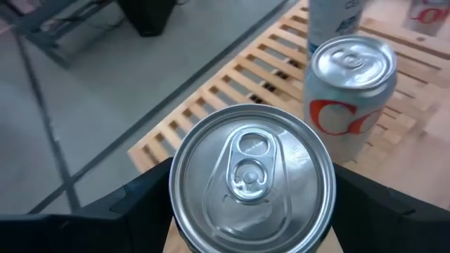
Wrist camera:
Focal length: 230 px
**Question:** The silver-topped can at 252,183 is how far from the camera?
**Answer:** 7.1 cm.

